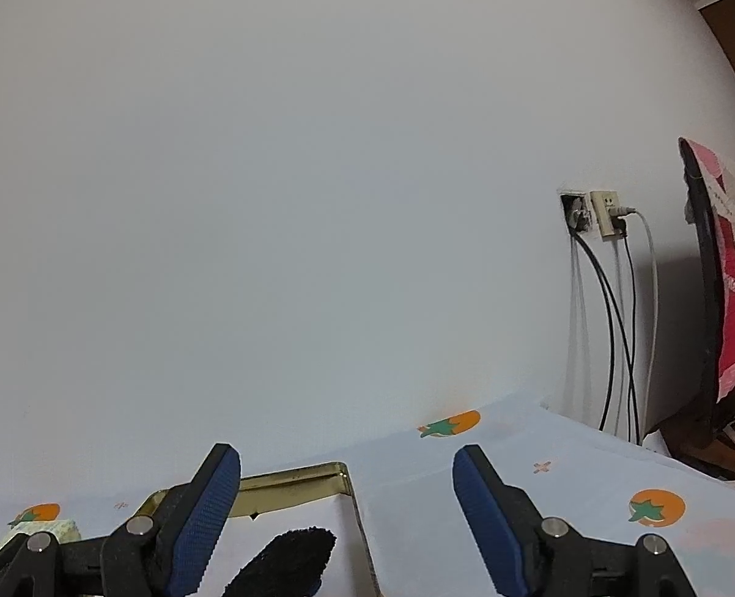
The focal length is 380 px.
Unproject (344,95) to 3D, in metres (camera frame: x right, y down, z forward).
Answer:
(-0.027, -0.282, 0.462)

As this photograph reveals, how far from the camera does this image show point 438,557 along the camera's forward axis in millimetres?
206

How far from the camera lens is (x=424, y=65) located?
0.50 metres

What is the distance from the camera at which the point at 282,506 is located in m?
0.29

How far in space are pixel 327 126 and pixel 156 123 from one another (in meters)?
0.23

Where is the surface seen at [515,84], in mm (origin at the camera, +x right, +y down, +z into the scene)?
(259, -382, 544)

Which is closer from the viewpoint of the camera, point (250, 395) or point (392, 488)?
point (392, 488)

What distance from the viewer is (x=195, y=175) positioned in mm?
408

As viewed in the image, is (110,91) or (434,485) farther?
(110,91)

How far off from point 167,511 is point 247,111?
47.6 cm

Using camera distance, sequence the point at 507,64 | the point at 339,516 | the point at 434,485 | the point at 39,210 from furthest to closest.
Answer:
the point at 507,64 → the point at 39,210 → the point at 434,485 → the point at 339,516

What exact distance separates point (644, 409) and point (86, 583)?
86.7 centimetres

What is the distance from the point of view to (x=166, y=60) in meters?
0.40

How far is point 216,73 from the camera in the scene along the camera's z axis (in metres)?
0.42

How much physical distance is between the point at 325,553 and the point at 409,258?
1.208ft

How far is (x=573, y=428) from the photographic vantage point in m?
0.34

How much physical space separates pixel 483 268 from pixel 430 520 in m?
0.35

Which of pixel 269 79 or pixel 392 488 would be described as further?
pixel 269 79

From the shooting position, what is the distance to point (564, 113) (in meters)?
0.57

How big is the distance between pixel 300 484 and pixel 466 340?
0.30 m

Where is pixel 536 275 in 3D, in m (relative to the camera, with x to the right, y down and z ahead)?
(0.257, -0.041, 0.531)

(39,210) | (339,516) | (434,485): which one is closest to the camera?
(339,516)

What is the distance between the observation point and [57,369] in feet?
1.15
